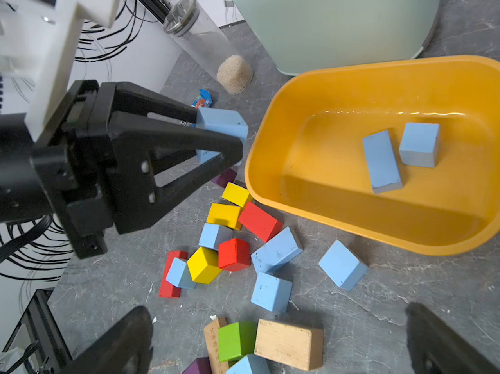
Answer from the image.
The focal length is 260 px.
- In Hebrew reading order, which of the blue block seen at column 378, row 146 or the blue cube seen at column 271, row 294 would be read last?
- The blue cube.
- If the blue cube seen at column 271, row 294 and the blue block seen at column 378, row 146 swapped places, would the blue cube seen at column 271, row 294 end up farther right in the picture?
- Yes.
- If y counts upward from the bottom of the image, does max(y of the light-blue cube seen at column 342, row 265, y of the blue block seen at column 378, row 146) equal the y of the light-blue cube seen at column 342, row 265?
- No.
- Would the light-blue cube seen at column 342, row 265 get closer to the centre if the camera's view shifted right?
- Yes.
